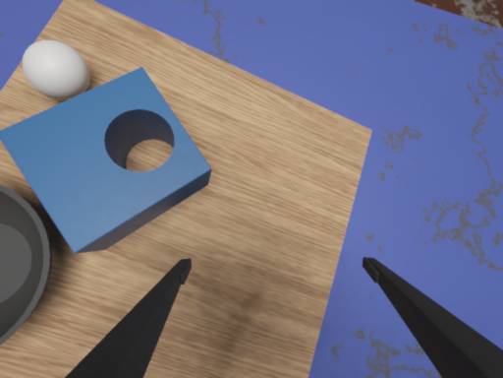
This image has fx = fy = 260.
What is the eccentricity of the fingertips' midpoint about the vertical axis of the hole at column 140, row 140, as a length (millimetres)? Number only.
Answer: 105
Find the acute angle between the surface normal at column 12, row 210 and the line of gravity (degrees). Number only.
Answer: 50
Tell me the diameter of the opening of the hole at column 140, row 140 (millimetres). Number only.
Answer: 41
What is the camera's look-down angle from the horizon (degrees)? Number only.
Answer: 74
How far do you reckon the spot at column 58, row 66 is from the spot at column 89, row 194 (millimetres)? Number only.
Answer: 96
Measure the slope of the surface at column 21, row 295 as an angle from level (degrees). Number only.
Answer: 44
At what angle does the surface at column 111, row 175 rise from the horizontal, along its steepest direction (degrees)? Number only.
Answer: 0
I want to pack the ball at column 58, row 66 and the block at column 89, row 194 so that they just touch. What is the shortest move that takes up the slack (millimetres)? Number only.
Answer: 25
